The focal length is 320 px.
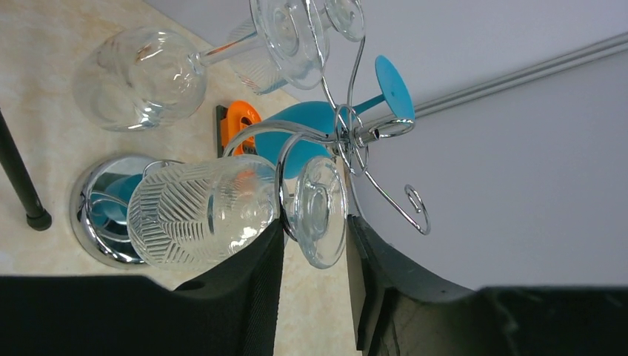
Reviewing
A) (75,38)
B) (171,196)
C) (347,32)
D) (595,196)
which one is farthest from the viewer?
(595,196)

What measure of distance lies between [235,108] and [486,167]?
63.7 cm

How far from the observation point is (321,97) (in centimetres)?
84.1

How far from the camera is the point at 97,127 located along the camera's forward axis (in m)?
0.399

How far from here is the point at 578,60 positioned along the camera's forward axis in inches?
29.21

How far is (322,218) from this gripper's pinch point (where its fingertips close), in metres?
0.002

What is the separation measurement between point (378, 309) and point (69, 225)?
40.6 centimetres

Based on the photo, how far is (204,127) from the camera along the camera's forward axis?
547 millimetres

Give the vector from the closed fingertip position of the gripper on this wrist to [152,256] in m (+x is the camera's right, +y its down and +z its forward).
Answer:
(-0.094, 0.025, 0.029)

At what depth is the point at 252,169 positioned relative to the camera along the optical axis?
17.1 centimetres

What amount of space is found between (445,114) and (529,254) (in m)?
0.415

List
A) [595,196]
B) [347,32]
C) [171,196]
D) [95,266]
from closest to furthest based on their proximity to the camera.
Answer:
[171,196], [347,32], [95,266], [595,196]

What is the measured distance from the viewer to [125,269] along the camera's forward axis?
38.9 centimetres

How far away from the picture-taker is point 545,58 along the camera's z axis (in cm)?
77.0

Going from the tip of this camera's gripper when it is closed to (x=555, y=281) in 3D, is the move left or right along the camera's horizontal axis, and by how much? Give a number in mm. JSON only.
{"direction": "right", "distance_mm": 25}

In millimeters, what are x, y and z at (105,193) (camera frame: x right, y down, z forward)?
(-250, 19, 370)

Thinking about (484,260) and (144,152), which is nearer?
(144,152)

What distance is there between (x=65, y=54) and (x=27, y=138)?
11.9cm

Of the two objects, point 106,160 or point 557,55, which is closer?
point 106,160

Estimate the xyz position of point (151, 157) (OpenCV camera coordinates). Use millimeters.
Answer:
(-229, -28, 435)

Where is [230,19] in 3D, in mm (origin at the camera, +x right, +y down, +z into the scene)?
(-156, -278, 559)

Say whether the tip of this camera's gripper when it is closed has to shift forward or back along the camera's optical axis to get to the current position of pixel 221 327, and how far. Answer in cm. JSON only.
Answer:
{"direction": "back", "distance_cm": 9.8}

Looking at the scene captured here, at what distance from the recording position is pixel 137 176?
40.7 cm

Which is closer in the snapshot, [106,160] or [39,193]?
[39,193]

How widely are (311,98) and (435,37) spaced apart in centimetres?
32.6

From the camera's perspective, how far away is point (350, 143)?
0.245 metres

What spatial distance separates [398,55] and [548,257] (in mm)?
564
